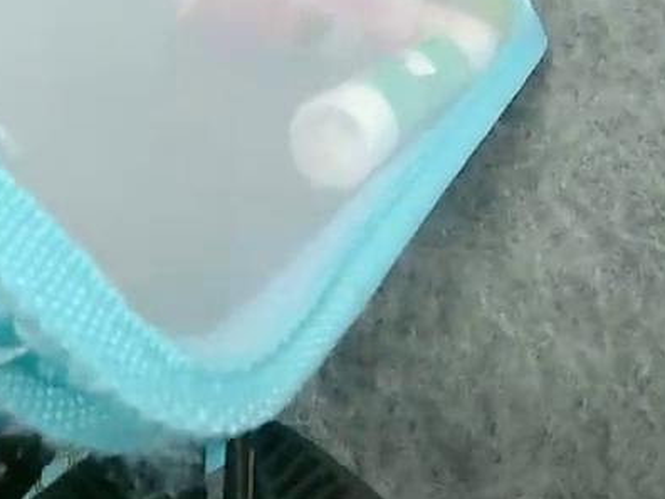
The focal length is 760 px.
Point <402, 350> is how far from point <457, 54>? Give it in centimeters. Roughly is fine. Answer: 9 cm
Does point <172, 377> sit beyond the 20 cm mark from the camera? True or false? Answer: false
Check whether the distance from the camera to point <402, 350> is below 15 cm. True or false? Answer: false
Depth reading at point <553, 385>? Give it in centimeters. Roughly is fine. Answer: 24 cm
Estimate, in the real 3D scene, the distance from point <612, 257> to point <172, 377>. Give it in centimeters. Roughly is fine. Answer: 18 cm
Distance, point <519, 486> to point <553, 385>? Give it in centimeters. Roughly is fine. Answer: 3 cm
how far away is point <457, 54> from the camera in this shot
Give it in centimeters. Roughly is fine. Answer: 23 cm
